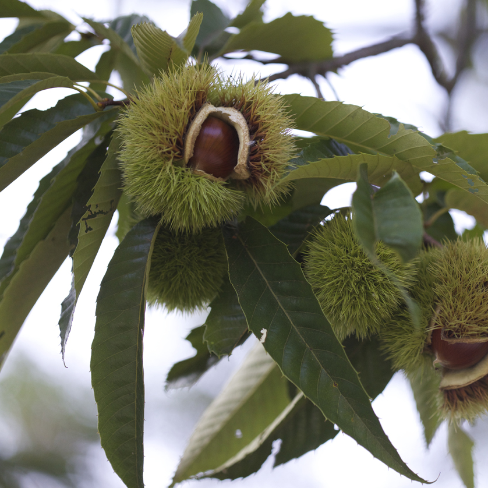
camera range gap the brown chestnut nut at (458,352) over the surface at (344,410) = 1.6 in
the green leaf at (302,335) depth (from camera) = 9.2 in
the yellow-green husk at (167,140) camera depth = 9.4 in
